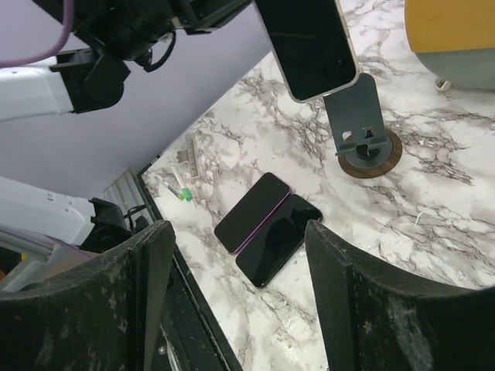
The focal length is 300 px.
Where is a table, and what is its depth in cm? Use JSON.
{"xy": [224, 270], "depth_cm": 48.9}
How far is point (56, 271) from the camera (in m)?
0.72
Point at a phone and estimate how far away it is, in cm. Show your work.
Position in the image: (309, 45)
Edges: (274, 54), (346, 26)
Size in the image = √((346 − 274)² + (54 − 26)²) = 77 px
Actual size ≈ 7.7 cm
Distance = focal length × actual size ÷ size in the image = 300 × 7.7 ÷ 77 = 30.0 cm
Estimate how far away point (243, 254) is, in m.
0.48
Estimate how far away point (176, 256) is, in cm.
55.7
